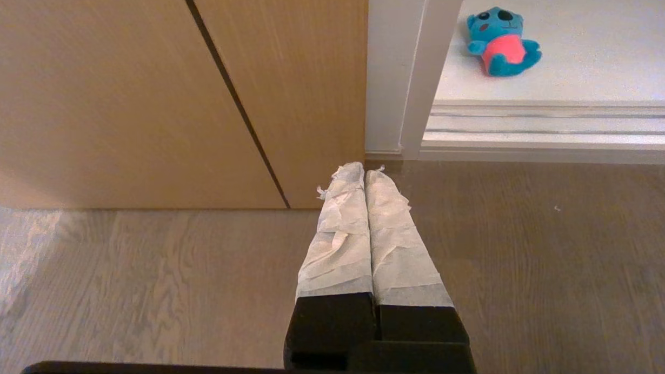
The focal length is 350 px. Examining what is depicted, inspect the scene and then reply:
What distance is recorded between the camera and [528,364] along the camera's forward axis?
63.0 cm

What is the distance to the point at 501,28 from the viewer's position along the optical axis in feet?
2.493

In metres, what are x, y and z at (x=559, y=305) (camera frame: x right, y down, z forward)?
(0.434, 0.227, 0.669)

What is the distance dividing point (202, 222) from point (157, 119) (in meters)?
0.361

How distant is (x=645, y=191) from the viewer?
0.757m

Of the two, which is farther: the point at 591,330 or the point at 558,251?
the point at 558,251

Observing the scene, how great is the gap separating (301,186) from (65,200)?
534 mm

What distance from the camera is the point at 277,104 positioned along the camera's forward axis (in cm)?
44.2

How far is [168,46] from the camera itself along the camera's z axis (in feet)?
1.174

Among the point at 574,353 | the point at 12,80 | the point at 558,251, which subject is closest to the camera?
the point at 12,80

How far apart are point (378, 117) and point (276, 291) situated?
1.311 feet

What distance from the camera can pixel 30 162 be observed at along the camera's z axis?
594 mm

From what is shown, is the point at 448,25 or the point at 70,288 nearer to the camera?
the point at 448,25

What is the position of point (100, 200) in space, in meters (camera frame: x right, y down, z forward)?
(-0.502, 0.029, 0.745)

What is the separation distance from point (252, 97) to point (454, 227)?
0.516 meters

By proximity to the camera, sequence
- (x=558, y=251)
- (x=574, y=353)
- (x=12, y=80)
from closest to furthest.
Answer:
(x=12, y=80)
(x=574, y=353)
(x=558, y=251)

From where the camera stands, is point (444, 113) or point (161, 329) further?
point (444, 113)

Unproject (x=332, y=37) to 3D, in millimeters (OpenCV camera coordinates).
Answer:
(0, -148, 347)

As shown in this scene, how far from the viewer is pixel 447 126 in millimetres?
770

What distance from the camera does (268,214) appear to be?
2.570 feet

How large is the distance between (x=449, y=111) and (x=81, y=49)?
670mm

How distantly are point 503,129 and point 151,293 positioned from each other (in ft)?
2.707

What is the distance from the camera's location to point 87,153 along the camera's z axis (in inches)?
22.02
